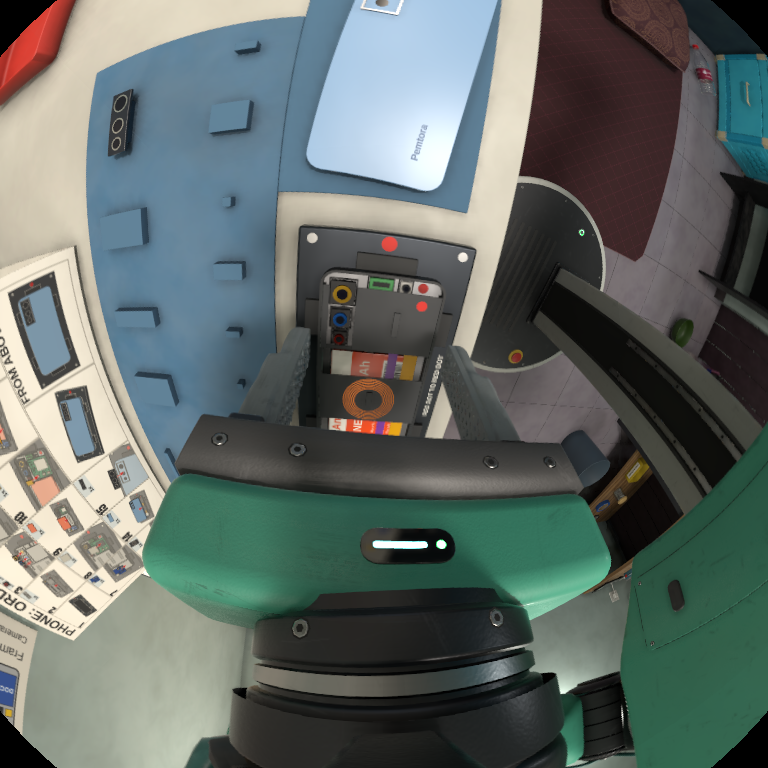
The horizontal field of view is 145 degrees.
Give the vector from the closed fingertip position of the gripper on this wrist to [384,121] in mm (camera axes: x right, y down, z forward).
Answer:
(3, -123, -44)

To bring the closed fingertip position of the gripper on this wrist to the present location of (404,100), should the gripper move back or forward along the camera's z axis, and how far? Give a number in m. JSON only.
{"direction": "back", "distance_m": 0.051}

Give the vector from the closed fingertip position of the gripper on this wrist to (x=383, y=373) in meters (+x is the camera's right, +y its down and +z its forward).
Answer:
(0.003, 0.010, 0.044)

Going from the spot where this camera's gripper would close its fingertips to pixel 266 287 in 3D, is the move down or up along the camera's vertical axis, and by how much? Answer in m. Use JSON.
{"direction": "up", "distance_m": 0.046}

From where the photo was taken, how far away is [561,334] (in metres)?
0.645

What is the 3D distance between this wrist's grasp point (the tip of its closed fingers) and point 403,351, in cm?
3.6

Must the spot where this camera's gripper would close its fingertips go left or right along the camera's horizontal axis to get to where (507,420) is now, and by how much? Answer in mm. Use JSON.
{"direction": "right", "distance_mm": 52}

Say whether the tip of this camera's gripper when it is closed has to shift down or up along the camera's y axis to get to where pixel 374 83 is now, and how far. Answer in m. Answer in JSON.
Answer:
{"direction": "up", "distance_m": 0.143}

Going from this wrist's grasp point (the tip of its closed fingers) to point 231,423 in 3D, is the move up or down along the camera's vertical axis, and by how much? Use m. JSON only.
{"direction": "down", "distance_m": 0.028}

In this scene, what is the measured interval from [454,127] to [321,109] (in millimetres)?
73

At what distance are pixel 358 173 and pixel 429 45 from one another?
0.094 m

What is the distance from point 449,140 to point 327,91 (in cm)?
7.3

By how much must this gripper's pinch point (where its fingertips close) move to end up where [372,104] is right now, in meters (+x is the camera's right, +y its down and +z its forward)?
(-0.003, -0.131, -0.050)

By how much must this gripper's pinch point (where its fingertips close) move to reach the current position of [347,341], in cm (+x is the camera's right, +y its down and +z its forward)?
(-2.0, -1.0, 3.1)

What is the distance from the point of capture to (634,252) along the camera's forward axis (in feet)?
2.898

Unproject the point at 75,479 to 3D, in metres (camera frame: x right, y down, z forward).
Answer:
(-0.319, 0.099, 0.187)

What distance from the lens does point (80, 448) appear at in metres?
0.191

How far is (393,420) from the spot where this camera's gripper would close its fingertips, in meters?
0.082

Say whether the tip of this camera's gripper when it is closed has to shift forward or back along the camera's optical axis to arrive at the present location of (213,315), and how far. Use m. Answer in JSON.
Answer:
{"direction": "forward", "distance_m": 0.026}

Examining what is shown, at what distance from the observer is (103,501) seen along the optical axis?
0.224 meters
